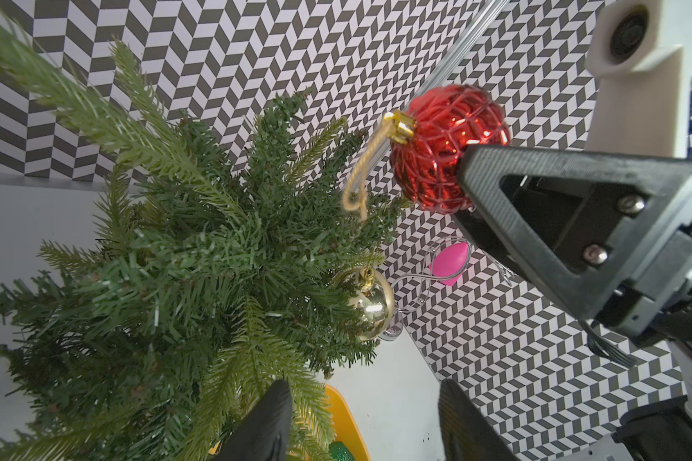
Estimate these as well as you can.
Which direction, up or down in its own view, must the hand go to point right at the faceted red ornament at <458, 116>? up
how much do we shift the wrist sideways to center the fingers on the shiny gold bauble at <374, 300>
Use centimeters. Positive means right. +2.2
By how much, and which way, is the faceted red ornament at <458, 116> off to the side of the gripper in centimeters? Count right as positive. +4.8
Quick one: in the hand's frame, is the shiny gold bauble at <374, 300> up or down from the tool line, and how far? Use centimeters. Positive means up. -5.3
